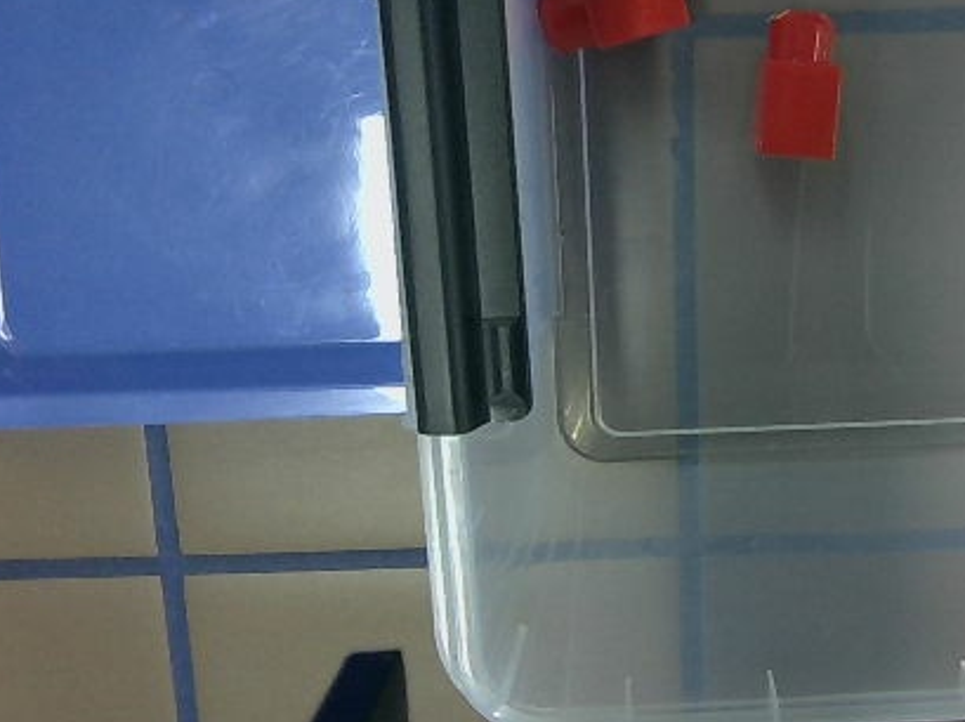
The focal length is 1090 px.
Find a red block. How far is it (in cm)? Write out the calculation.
Position in the image: (796, 95)
Edge pixels: (795, 156), (807, 12)
Apparent span = sqrt((807 - 795)^2 + (156 - 12)^2) = 144 px
True span ≈ 5.7 cm
Depth = focal length * true span / apparent span = 1090 * 5.7 / 144 = 43.1 cm
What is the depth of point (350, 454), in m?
0.50
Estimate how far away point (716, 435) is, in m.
0.50
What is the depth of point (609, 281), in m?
0.48
